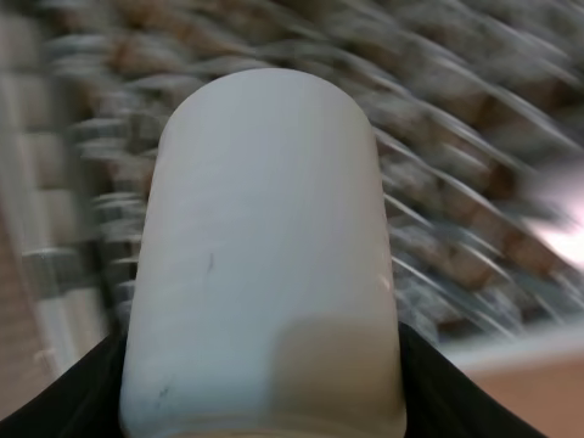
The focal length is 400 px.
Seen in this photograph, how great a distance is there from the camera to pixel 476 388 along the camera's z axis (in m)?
0.068

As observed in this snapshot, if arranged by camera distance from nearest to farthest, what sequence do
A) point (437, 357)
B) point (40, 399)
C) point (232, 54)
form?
point (40, 399)
point (437, 357)
point (232, 54)

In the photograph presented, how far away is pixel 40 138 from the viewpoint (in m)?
0.246

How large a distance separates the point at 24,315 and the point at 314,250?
0.354 metres

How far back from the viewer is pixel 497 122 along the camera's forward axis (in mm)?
324

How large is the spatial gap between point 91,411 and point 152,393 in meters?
0.014

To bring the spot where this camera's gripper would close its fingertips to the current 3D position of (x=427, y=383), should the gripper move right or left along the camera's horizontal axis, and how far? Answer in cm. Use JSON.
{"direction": "right", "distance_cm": 3.5}

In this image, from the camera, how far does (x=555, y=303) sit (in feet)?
1.097

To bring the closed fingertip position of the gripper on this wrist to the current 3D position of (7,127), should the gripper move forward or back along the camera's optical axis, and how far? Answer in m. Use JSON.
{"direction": "forward", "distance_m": 0.127}

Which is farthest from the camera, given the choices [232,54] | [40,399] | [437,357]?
[232,54]

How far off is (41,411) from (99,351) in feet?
0.064

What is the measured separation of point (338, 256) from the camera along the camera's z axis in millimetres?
79

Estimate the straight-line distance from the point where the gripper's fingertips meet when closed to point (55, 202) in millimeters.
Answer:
219

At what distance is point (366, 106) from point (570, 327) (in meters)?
0.237

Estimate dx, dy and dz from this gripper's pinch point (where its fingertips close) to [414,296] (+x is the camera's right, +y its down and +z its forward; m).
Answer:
(0.108, 0.028, 0.238)

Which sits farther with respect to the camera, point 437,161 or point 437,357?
point 437,161

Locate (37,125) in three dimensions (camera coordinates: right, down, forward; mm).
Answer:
(-169, -62, 245)

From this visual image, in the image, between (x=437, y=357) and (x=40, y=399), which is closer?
(x=40, y=399)

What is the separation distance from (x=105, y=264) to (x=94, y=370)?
25.6 centimetres

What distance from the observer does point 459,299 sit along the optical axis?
33.7cm

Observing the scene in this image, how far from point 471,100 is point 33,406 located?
34.2cm

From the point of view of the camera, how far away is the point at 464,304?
0.337 m

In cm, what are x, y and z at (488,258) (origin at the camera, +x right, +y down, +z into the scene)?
(15.6, 3.2, 33.3)

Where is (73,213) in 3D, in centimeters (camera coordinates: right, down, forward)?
(-15.6, -0.4, 26.7)

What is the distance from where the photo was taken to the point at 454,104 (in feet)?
1.055

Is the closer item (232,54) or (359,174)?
(359,174)

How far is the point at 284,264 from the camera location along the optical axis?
0.073 m
